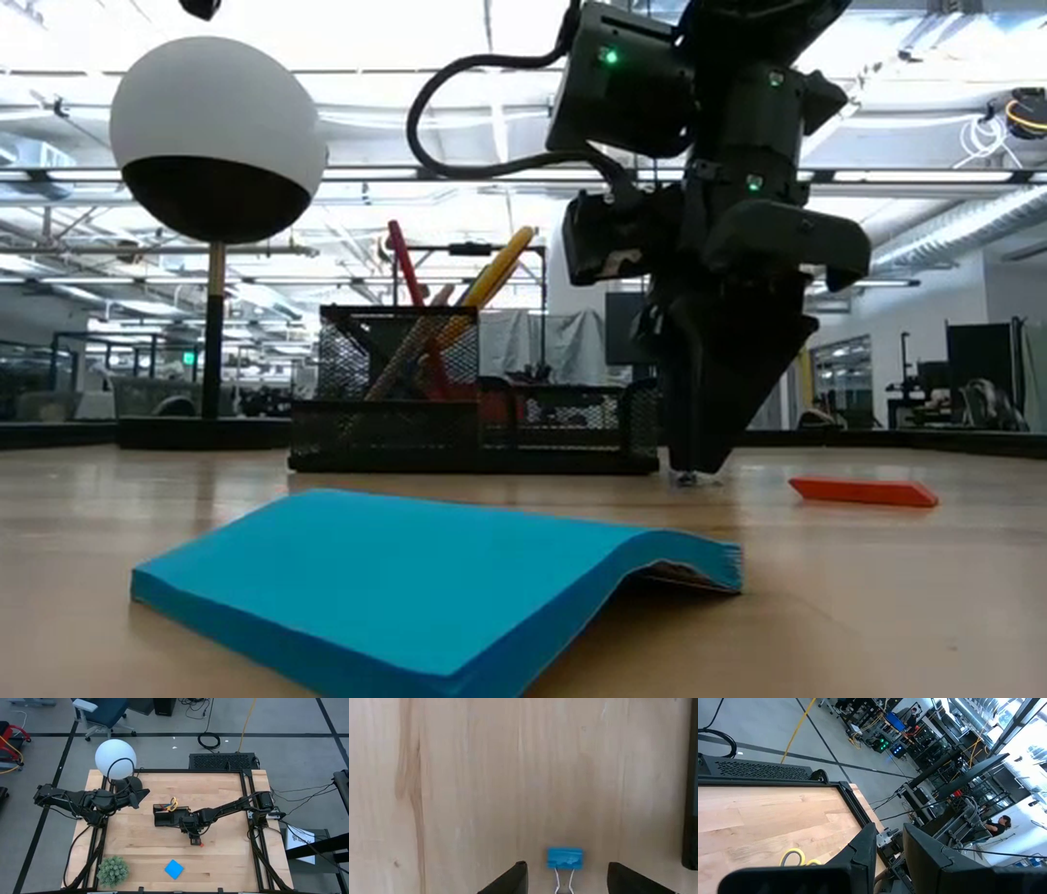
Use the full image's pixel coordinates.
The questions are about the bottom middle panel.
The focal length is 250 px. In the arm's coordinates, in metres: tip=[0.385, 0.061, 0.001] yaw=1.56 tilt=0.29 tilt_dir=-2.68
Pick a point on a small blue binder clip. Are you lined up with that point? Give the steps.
Small blue binder clip: at (566, 859)
Going straight down, the gripper lands at: (567, 868)
Error right in the image: about 0.000 m
Error up in the image: about 0.005 m
Image right, in the arm's axes = (cos(yaw), sin(yaw)) = (cos(1.56), sin(1.56)) = (0.011, 1.000)
Image up, in the arm's axes = (-sin(yaw), cos(yaw)) = (-1.000, 0.011)
Move = error right * image right + error up * image up = 0.000 * (0.011, 1.000) + 0.005 * (-1.000, 0.011) = (-0.005, 0.000) m
New position = tip + move = (0.385, 0.061) + (-0.005, 0.000) = (0.380, 0.061) m
Length of the move = sqrt((-0.005)^2 + 0.000^2) = 0.005 m
Lined up (within 0.02 m)? 0.005 < 0.02, so yes
